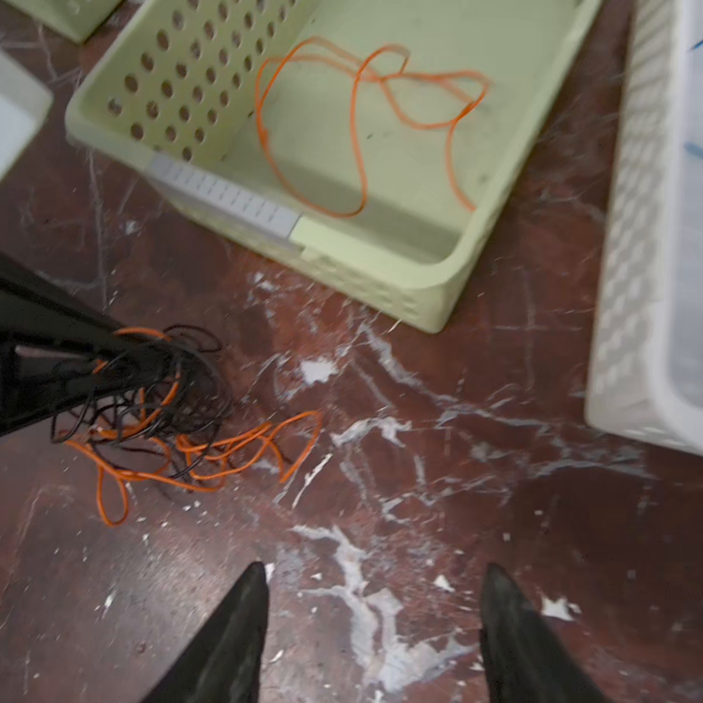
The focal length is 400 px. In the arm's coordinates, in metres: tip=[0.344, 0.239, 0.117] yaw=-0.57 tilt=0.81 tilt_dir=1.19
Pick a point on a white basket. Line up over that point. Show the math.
White basket: pixel (630, 274)
Going straight down, the gripper lands at: (405, 538)
Error right in the image: about 0.099 m
Error up in the image: about 0.097 m
Image right, in the arm's axes = (cos(yaw), sin(yaw)) = (cos(-0.57), sin(-0.57)) = (0.842, -0.540)
Image up, in the arm's axes = (-sin(yaw), cos(yaw)) = (0.540, 0.842)
Move = error right * image right + error up * image up = 0.099 * (0.842, -0.540) + 0.097 * (0.540, 0.842) = (0.136, 0.028) m
New position = tip + move = (0.344, 0.239) + (0.136, 0.028) = (0.480, 0.267) m
Distance to move = sqrt(0.136^2 + 0.028^2) = 0.139 m
Already lined up (within 0.02 m)? 0.139 >= 0.02, so no
